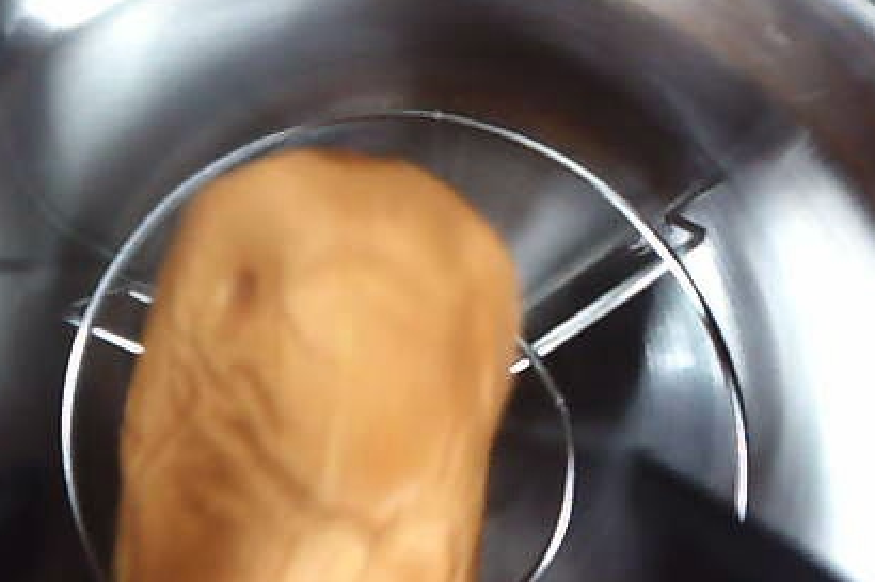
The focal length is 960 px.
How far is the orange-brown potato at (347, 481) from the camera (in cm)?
11.5
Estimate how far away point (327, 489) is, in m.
0.108
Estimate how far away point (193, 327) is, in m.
0.112
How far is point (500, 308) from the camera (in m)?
0.119
